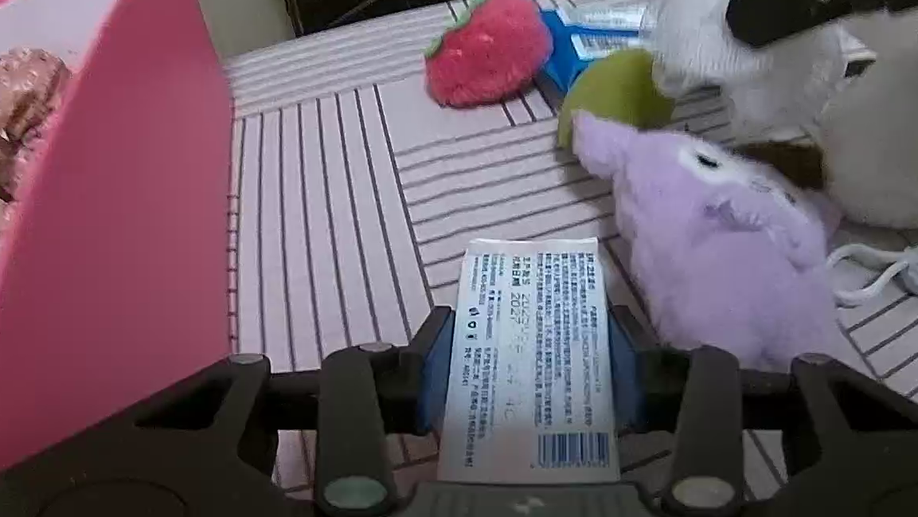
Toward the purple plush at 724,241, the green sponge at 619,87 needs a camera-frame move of 0.02 m right, 0.05 m down and 0.08 m back.
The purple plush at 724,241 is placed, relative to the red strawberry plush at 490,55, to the right in this shot.
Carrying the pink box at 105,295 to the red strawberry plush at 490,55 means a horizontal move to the right in the frame.
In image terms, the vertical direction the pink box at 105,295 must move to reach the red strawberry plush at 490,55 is up.
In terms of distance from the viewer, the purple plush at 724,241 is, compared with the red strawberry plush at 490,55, closer.
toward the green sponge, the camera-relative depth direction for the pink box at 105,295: farther
